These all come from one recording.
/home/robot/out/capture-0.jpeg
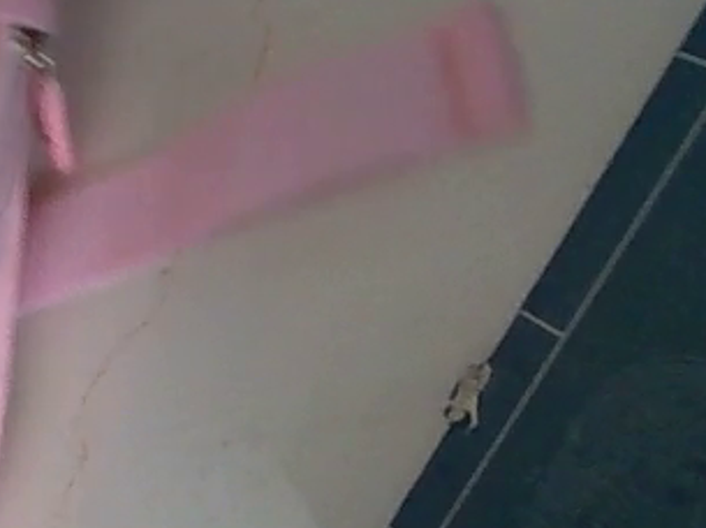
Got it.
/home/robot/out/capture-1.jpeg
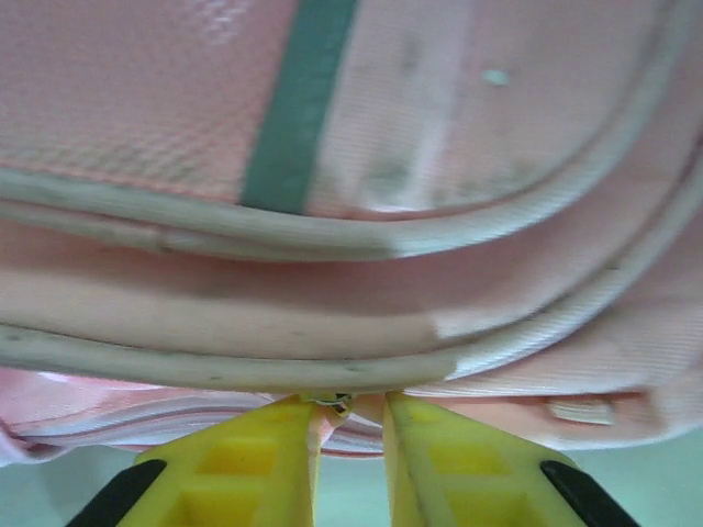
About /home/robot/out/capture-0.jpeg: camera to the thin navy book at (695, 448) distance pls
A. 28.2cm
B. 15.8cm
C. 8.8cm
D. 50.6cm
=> B.
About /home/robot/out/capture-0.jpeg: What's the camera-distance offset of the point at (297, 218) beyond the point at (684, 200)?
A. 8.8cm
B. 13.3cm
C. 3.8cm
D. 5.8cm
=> C.
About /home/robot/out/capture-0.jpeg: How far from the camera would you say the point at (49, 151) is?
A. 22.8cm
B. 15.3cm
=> A.
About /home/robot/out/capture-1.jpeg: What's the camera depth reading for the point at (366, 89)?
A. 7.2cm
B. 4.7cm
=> A.
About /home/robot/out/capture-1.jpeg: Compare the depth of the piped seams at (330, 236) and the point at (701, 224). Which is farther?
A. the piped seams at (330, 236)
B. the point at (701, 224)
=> B.
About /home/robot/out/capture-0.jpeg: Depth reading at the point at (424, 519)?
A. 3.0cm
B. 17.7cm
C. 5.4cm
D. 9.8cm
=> B.
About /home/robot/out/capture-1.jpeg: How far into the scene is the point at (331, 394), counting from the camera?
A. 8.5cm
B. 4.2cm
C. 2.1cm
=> A.
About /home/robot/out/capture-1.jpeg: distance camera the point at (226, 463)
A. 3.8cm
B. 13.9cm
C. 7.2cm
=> C.
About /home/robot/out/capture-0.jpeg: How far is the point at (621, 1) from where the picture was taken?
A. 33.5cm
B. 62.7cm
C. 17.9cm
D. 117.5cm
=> C.
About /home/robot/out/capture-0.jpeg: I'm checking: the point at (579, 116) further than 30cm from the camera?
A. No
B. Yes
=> A.
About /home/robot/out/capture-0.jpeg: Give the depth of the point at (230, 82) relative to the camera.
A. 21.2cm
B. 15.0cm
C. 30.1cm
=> A.
